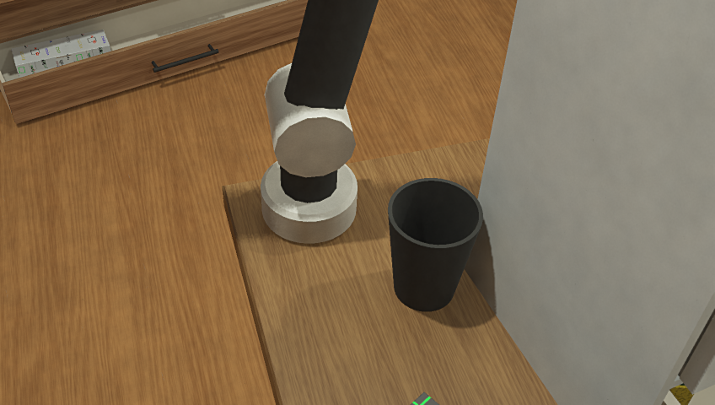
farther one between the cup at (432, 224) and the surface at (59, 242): The surface at (59, 242)
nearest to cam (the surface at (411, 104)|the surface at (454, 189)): The surface at (454, 189)
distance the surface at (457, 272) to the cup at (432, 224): 52mm
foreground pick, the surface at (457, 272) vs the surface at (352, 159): The surface at (457, 272)
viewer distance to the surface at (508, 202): 619mm
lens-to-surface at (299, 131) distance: 646mm
